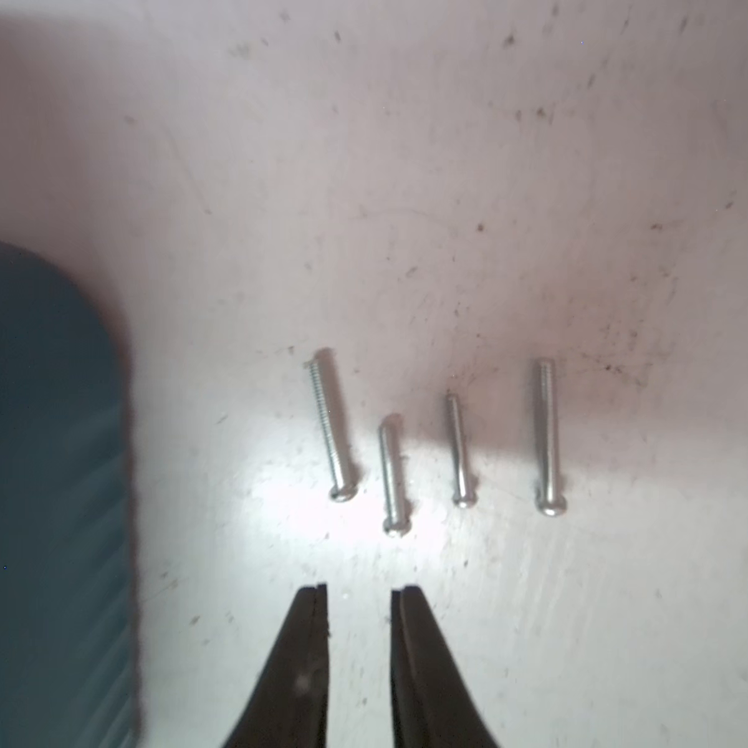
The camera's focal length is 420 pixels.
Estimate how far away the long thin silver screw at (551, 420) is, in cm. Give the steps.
Physical size ≈ 4.4 cm
Edge pixels: (551, 359), (551, 516)
Apparent size = 516 − 359 = 157 px
Distance = focal length × physical size / apparent size = 420 × 4.4 / 157 = 11.8 cm
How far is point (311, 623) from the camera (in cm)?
7.9
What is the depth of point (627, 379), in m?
0.12
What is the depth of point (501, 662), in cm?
14.5
